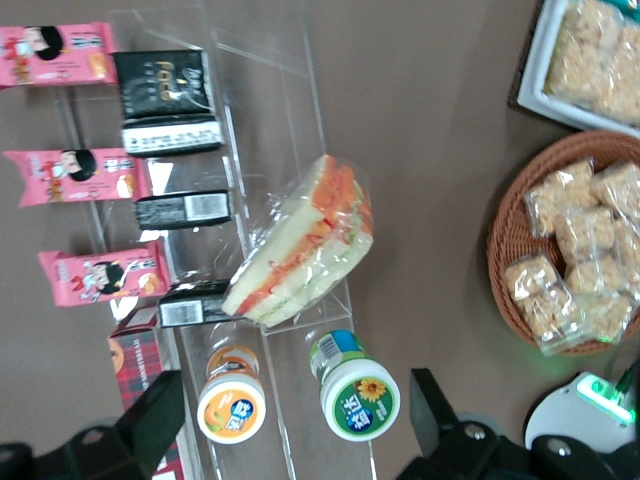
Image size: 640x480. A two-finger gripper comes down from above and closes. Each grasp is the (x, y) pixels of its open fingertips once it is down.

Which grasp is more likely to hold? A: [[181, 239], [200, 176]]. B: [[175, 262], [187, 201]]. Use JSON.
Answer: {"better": "A", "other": "finger_hits_object"}

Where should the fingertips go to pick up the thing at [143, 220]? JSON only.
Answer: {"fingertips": [[186, 180], [194, 237]]}

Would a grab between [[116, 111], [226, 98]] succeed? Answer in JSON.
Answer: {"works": true}

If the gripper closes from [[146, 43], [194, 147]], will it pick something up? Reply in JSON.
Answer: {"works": false, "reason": "finger_hits_object"}

